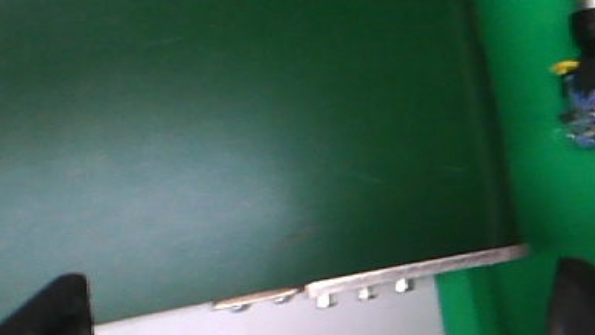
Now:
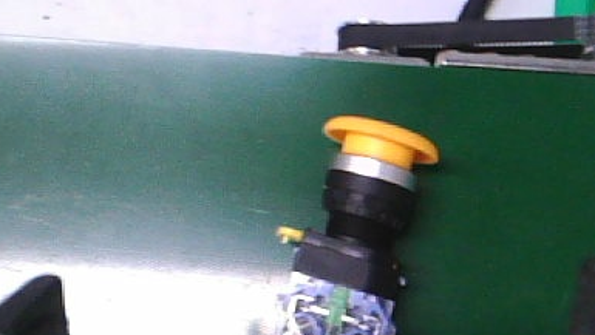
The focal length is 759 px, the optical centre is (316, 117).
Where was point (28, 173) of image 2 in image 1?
out of view
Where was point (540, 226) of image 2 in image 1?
[368, 13]
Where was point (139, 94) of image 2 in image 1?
out of view
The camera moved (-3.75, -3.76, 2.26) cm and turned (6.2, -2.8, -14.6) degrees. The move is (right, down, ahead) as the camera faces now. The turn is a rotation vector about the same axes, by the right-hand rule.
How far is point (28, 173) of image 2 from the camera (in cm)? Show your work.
In image 1: out of view, so can't triangulate
Depth by eye ≈ 26.6 cm
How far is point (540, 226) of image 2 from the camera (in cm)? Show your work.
In image 1: (368, 13)
Lens distortion: small
Without the rotation = (368, 13) rotated by (-6.2, 2.8, 14.6) degrees = (419, 116)
Parallax in x = 419 − 540 = -121 px
Pixels from centre = 419 − 316 = 103 px
Depth = (focal length × move right − pixels from centre × move ahead) ÷ parallax = (759 × (-3.75) − 103 × 2.26) ÷ (-121) = (-2846.25 − 232.78) ÷ (-121) = -3079.03 ÷ (-121) = 25.4 cm
